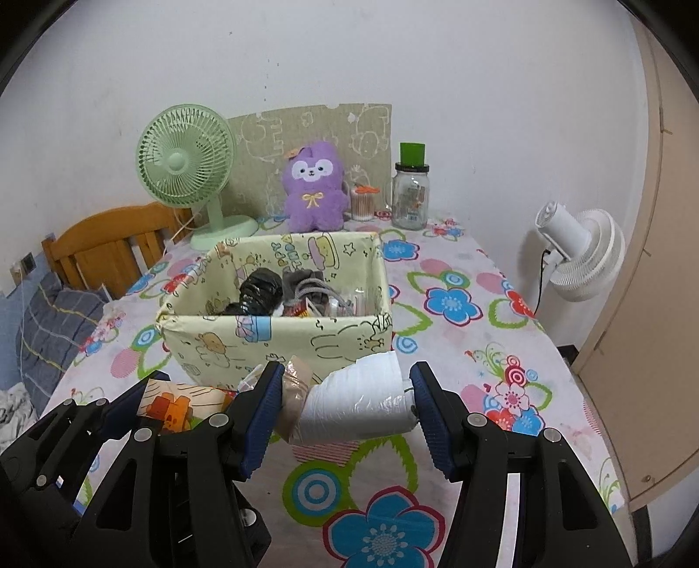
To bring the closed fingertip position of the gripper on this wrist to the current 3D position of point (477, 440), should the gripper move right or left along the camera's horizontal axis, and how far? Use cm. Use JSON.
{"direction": "right", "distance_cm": 3.8}

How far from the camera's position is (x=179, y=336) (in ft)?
0.620

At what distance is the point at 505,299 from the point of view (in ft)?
1.153

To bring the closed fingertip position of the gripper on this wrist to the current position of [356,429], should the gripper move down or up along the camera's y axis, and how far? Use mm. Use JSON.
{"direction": "down", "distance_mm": 20}

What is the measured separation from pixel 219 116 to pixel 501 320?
573 millimetres

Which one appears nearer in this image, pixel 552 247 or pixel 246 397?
pixel 246 397

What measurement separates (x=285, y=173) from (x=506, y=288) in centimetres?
51.1

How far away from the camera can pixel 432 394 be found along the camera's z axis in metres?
0.091

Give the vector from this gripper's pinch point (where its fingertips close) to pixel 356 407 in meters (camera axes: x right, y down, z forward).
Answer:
(0.003, 0.009, -0.021)

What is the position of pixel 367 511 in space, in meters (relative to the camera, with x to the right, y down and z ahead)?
(0.015, 0.156, 0.153)

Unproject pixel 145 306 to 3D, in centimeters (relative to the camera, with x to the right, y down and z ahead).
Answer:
(-35.0, 1.3, 37.3)

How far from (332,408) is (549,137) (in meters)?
0.891

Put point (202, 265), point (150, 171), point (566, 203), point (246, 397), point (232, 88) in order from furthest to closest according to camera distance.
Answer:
point (566, 203), point (232, 88), point (150, 171), point (202, 265), point (246, 397)

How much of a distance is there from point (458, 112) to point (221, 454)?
2.480 ft

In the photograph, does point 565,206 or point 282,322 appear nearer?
point 282,322

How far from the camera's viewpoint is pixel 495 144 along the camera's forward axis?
55.5cm

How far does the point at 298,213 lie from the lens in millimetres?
543

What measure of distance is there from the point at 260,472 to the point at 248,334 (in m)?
0.116

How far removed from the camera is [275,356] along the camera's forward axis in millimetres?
201

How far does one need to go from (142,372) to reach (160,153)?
0.395 metres

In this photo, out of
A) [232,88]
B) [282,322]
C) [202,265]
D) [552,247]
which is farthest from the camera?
[552,247]

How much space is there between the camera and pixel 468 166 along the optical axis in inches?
23.59

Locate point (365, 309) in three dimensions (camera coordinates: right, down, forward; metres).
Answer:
(0.021, 0.011, 0.308)

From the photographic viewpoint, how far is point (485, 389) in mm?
235

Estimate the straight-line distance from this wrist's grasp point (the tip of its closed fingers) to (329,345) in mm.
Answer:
63

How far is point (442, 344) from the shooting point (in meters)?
0.289
